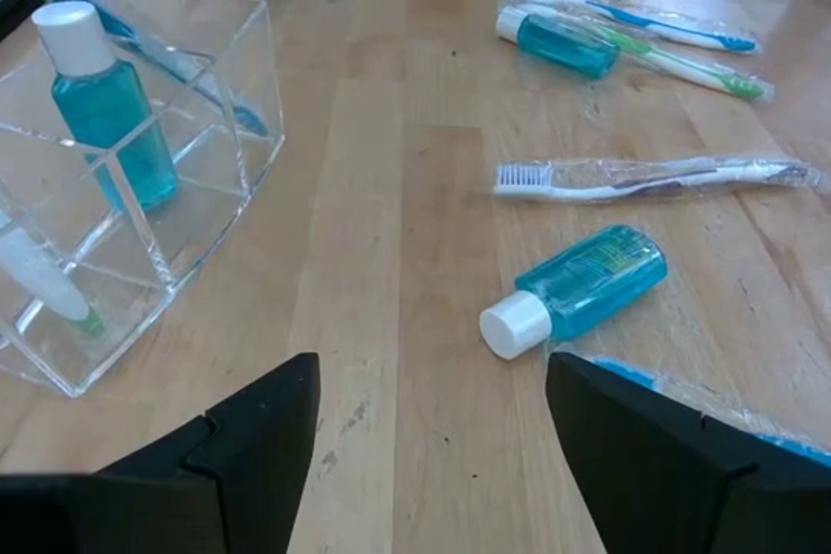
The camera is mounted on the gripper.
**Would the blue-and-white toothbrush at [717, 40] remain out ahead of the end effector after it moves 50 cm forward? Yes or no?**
No.

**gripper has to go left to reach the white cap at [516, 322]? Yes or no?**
No.

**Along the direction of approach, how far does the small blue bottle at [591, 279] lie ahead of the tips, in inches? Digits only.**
4.1

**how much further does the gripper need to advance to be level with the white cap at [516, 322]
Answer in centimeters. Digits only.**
8.3

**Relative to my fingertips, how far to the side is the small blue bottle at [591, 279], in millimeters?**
right by 77

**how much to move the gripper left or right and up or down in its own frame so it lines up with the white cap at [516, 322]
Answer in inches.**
right by 1.6 / down by 1.0

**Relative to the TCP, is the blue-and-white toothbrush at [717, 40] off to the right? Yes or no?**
Yes.

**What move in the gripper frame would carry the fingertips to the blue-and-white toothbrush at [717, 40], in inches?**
right by 9.6 / up by 3.9 / forward by 12.7

